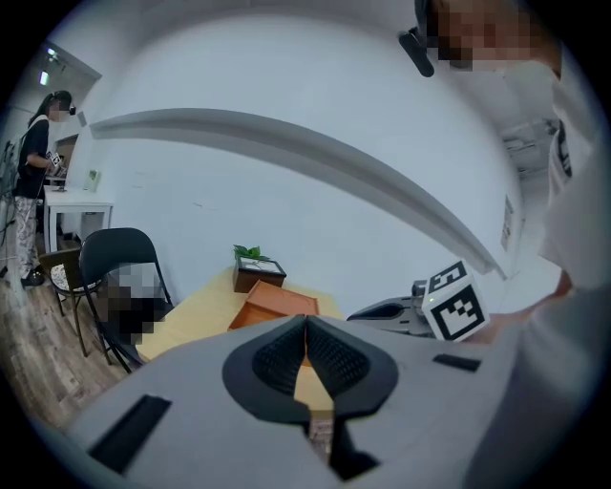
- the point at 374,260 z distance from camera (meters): 0.836
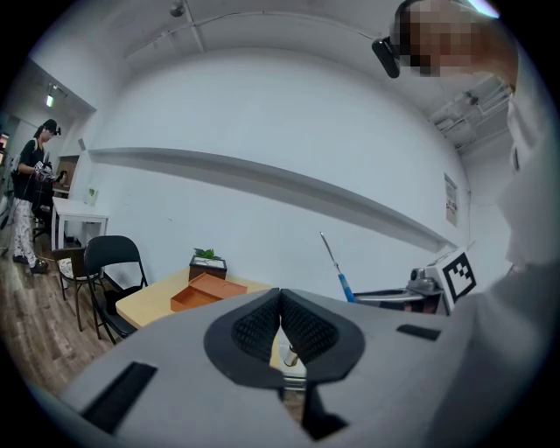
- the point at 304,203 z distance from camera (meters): 0.909
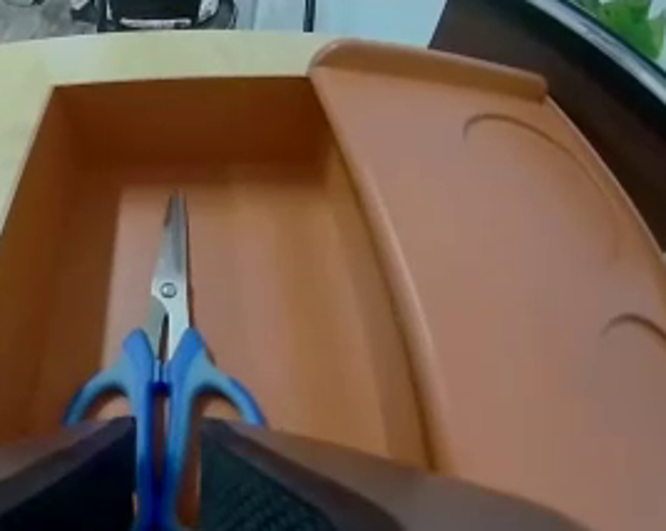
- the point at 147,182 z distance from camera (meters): 0.174
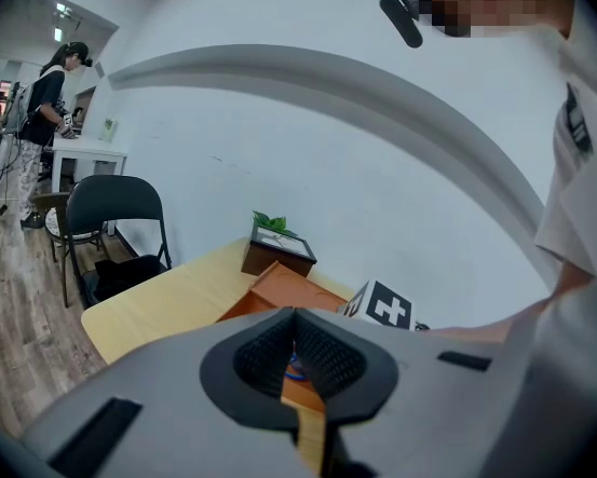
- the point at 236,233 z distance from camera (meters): 0.755
